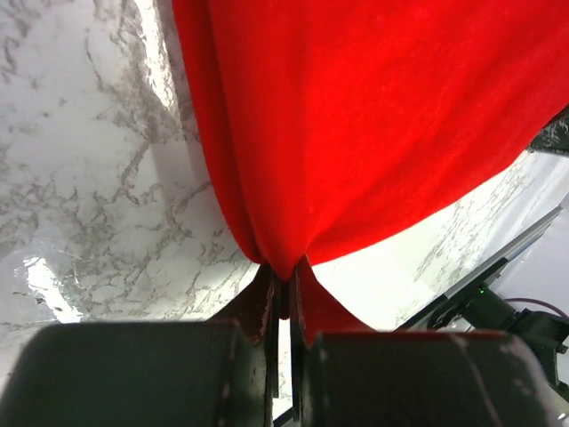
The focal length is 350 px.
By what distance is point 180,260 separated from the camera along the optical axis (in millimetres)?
123

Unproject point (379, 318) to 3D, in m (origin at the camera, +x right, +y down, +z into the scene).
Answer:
(0.087, 0.100, 0.337)

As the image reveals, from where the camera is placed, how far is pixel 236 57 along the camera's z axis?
0.282 ft

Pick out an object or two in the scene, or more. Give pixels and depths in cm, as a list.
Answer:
- red cloth (356, 115): 12.6 cm

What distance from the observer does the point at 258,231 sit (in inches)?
4.92

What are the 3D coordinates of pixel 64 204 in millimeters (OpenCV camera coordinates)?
(-56, -3, 86)

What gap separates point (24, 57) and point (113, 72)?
15 millimetres

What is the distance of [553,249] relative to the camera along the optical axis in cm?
72.8

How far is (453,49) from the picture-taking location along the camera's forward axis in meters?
0.135

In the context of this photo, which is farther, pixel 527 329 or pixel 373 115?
pixel 527 329

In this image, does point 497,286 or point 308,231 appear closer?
point 308,231

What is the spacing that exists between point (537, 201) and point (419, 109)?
0.432 meters

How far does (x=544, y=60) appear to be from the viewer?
0.579ft

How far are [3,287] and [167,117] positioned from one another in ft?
0.201

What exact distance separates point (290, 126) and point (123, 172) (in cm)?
5.0

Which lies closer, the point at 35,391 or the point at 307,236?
the point at 35,391

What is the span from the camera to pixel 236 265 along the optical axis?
5.71 inches

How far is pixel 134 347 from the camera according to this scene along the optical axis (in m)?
0.033
